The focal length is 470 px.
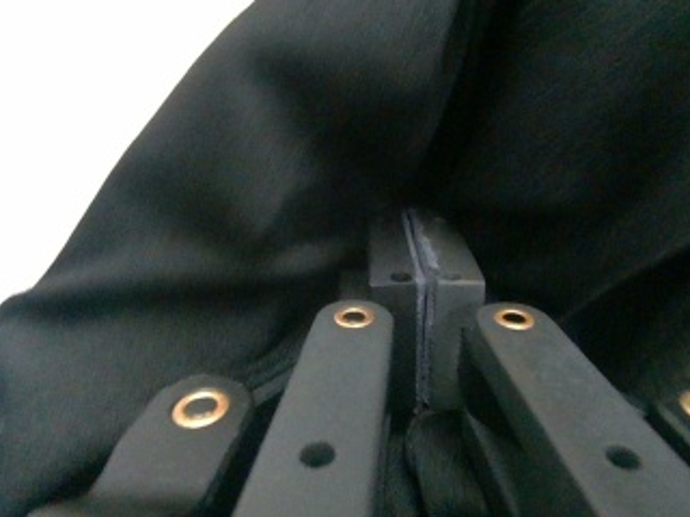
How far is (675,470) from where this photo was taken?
0.156ft

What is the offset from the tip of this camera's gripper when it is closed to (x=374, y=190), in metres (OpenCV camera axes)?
(-0.009, -0.020, 0.015)

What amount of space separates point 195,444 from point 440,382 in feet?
0.172

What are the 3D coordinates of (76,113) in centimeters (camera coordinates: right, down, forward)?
(-14.5, -7.9, 26.2)

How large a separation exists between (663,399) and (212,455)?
59mm

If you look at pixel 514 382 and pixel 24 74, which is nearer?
pixel 514 382

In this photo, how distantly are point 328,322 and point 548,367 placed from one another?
0.034 meters

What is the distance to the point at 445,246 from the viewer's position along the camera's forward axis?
100 millimetres

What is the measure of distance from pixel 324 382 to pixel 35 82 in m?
0.297

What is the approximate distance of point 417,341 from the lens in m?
0.092

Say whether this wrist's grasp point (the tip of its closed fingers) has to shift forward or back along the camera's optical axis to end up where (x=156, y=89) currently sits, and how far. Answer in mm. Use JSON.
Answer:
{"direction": "forward", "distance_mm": 163}

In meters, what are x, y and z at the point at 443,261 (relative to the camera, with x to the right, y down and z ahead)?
(0.020, 0.001, 0.094)

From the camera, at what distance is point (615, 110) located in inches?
3.47

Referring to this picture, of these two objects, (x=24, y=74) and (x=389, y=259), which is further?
(x=24, y=74)

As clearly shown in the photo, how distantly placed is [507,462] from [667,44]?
0.263ft

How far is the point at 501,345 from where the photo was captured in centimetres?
7.0

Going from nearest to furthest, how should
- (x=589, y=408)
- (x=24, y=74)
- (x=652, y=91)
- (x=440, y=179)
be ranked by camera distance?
(x=589, y=408), (x=652, y=91), (x=440, y=179), (x=24, y=74)

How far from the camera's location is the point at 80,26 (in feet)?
0.989

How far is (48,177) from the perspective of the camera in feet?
0.778

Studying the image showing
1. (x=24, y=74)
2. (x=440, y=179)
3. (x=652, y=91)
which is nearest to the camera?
(x=652, y=91)

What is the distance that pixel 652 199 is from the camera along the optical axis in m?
0.091

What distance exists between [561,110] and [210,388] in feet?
0.311

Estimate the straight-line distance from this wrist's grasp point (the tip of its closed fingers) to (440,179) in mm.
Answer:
28

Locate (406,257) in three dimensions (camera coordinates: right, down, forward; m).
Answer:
(0.013, 0.000, 0.098)

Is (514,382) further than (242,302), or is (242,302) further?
(242,302)

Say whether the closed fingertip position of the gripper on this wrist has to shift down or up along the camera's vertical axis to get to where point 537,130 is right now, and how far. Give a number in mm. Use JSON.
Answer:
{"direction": "up", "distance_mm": 33}

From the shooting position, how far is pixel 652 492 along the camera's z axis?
46 mm
